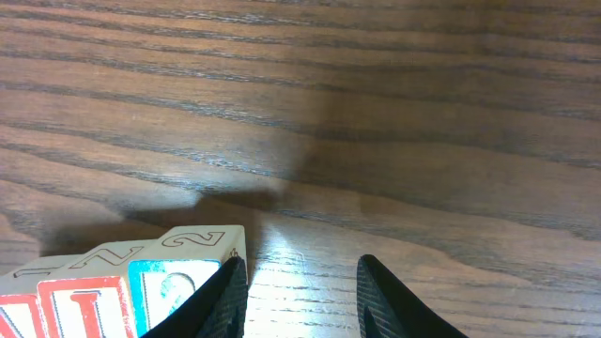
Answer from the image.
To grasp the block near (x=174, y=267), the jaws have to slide left.
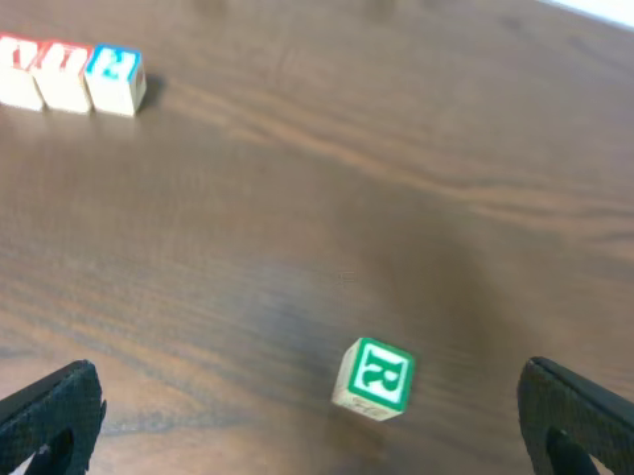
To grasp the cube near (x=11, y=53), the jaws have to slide left.
